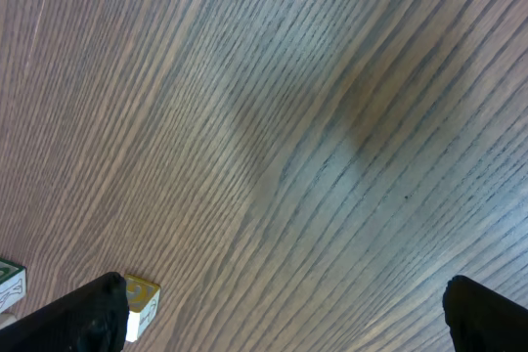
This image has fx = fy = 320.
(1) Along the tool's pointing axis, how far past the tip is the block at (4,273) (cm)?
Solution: Around 13 centimeters
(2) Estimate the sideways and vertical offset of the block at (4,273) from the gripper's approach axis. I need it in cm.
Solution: Left by 24 centimeters; down by 11 centimeters
